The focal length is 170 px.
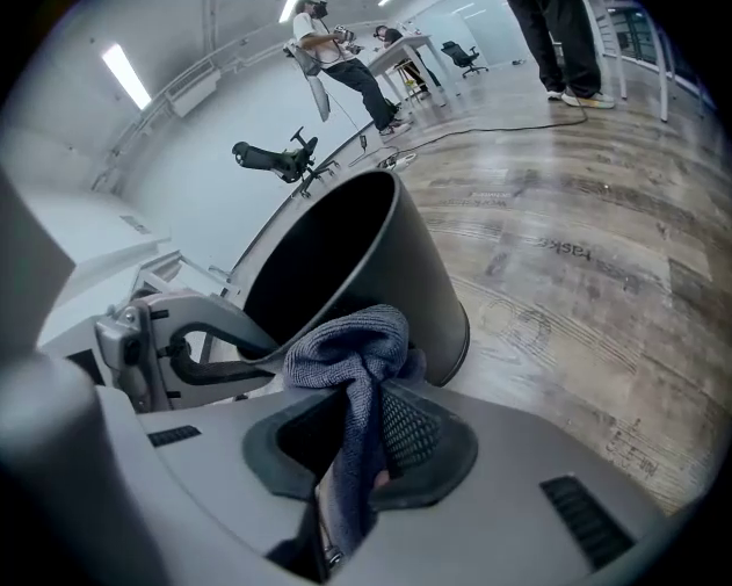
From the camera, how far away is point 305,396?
0.253ft

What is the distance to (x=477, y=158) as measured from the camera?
461mm

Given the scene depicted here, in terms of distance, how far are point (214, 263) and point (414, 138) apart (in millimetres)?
3683

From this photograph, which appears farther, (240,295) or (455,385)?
(240,295)

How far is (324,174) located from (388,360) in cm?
256.7

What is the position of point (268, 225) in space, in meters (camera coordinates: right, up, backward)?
(-1.856, 1.288, -2.983)

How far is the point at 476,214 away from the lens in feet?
1.192

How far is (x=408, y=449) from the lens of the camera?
0.069 meters

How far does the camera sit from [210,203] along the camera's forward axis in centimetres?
225.0

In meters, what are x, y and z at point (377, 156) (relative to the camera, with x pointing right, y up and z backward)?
(0.092, 1.060, -1.159)

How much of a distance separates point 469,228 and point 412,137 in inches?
43.81

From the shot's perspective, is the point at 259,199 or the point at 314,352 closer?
the point at 314,352

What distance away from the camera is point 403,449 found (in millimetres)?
74

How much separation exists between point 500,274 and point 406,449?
0.315 metres

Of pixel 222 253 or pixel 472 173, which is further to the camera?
pixel 222 253

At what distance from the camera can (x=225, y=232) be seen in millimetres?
2600

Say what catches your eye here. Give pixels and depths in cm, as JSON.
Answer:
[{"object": "cloth", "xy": [349, 359], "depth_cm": 9.7}, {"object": "trash bin", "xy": [401, 266], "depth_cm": 10.9}]

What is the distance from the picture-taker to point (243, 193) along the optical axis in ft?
8.178
